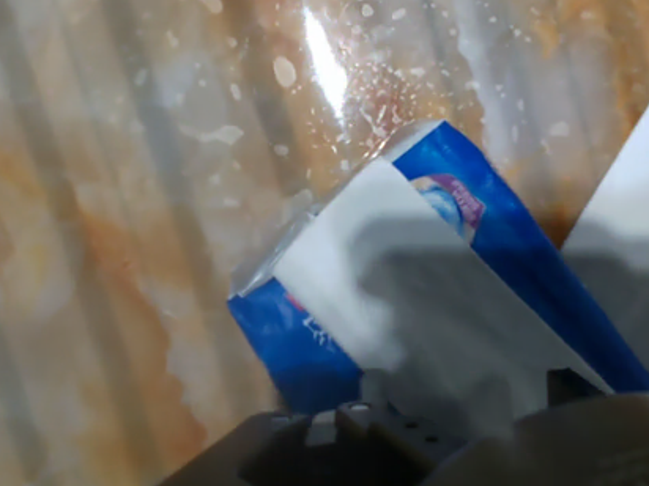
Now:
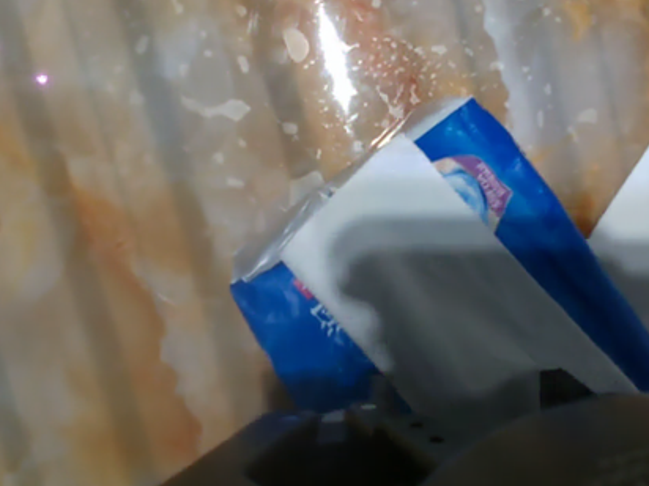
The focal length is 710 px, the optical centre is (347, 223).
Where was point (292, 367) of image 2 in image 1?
[286, 375]
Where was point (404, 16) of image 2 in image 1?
[383, 42]
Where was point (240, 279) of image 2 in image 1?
[236, 294]
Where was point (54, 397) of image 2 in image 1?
[68, 408]
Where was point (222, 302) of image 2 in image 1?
[222, 315]
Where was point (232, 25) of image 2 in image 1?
[224, 56]
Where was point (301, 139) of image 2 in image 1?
[292, 159]
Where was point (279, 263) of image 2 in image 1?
[272, 279]
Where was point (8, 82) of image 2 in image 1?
[18, 116]
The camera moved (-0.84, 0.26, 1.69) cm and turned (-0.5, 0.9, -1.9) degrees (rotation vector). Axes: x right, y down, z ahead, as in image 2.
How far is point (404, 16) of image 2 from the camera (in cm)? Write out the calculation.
In image 1: (383, 42)
Lens distortion: small
With the camera's turn undone = (383, 42) rotated by (0.5, -0.9, 1.9) degrees = (378, 37)
Disparity in x = 378 - 404 = -26 px
Pixels from centre = 378 - 347 = 31 px
Depth = (focal length · move right - pixels from centre · move ahead) / disparity = (710 · (-0.84) - 31 · 1.69) / (-26) = (-596.4 - 52.39) / (-26) = -648.79 / (-26) = 25.0 cm
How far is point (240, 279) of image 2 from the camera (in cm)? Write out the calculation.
In image 1: (236, 294)
Lens distortion: small
With the camera's turn undone = (236, 294) rotated by (0.5, -0.9, 1.9) degrees = (222, 284)
Disparity in x = 222 - 240 = -18 px
Pixels from centre = 222 - 347 = -125 px
Depth = (focal length · move right - pixels from centre · move ahead) / disparity = (710 · (-0.84) - (-125) · 1.69) / (-18) = (-596.4 - (-211.25)) / (-18) = -385.15 / (-18) = 21.4 cm
